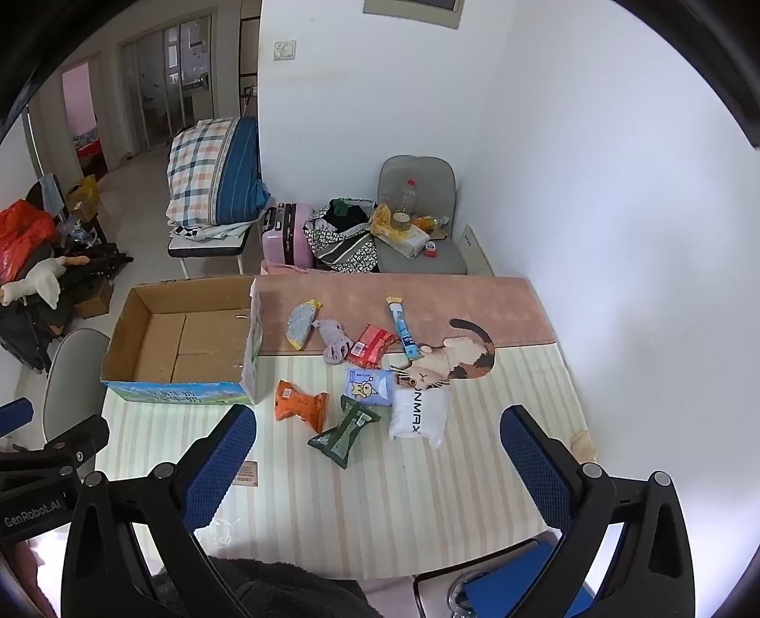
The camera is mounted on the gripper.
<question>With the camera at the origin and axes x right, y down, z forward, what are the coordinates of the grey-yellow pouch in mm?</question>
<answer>(-171, 0, 667)</answer>
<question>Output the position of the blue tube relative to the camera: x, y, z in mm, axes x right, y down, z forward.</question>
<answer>(72, 12, 699)</answer>
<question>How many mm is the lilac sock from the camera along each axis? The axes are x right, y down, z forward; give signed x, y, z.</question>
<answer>(-83, 36, 634)</answer>
